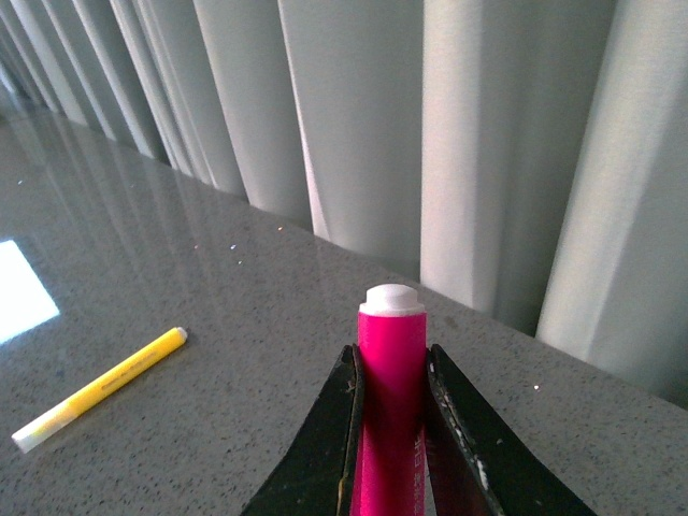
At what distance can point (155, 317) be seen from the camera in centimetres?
40.6

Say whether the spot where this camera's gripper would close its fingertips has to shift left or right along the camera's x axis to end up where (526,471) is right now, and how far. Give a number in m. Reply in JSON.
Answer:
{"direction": "right", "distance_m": 0.018}

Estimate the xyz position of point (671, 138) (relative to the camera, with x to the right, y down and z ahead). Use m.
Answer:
(0.161, -0.062, 0.209)

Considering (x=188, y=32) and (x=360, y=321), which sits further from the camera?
(x=188, y=32)

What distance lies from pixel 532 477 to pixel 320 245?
42.4 cm

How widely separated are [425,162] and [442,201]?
0.109ft

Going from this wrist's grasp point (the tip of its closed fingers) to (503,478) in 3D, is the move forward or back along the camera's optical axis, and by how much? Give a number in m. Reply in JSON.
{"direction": "back", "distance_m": 0.040}

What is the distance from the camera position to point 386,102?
0.365 m

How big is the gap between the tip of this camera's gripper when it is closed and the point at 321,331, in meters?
0.271

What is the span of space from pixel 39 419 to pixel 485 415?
0.347 meters

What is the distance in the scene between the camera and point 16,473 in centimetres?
28.9

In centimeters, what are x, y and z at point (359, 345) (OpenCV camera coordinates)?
(0.3, 1.8, 9.4)

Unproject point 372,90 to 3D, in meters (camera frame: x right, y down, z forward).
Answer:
(0.024, -0.145, 0.360)

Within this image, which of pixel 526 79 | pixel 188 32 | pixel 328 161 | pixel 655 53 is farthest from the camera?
pixel 188 32

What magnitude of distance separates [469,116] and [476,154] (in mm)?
27

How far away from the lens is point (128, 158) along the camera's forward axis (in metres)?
0.777

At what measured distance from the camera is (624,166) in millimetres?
227

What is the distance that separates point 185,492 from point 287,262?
0.796ft

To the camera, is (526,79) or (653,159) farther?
(526,79)

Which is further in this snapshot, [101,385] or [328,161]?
[328,161]

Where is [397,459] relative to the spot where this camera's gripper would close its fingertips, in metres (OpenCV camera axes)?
(0.003, 0.019, -0.010)

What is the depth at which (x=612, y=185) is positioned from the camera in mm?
238

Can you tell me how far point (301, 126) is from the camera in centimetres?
40.2

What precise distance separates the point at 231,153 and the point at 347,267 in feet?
0.852

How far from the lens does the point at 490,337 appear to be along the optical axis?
0.356 m

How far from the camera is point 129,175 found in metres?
0.708

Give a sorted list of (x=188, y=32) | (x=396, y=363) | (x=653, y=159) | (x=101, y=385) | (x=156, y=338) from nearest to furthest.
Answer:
(x=396, y=363)
(x=653, y=159)
(x=101, y=385)
(x=156, y=338)
(x=188, y=32)
